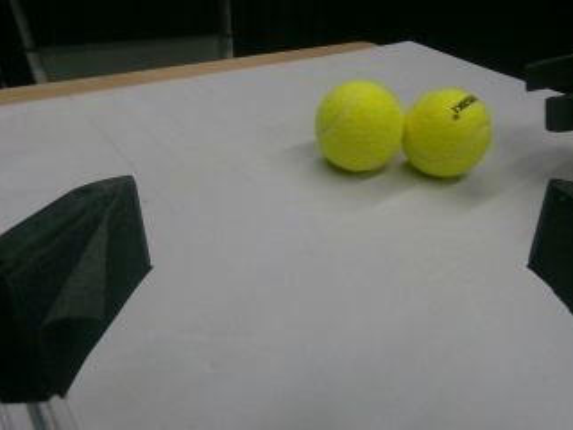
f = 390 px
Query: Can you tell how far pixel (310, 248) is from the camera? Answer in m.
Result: 0.232 meters.
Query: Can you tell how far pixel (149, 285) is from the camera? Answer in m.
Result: 0.204 meters.
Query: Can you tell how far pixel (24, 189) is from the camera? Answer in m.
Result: 0.266 meters.
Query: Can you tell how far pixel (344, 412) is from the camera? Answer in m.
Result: 0.154 meters.
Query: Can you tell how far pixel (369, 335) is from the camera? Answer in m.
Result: 0.183 meters.
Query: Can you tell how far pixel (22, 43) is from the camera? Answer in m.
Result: 1.343 meters.
